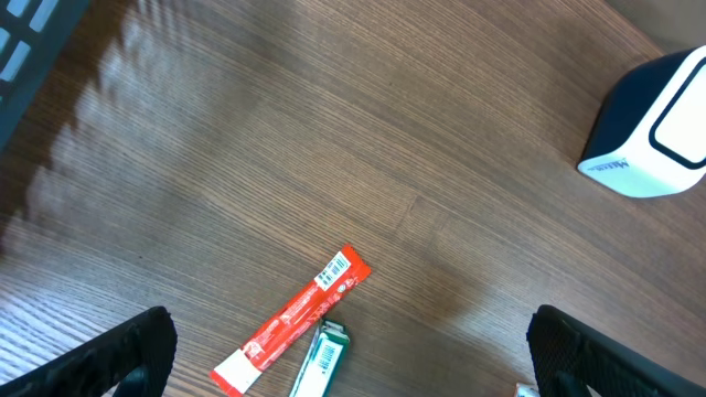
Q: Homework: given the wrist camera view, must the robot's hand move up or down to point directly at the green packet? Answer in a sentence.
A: It has to go down to point at the green packet.
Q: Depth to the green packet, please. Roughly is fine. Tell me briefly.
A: 28 centimeters or so.
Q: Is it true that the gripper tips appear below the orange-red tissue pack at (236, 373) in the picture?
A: No.
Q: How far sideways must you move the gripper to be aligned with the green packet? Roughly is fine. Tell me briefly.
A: 2 centimeters to the left or so.
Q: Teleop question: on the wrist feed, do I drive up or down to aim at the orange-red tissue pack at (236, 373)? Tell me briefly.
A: Down.
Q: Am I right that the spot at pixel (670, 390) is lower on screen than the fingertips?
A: Yes.
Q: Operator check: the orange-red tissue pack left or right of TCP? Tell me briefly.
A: The orange-red tissue pack? left.
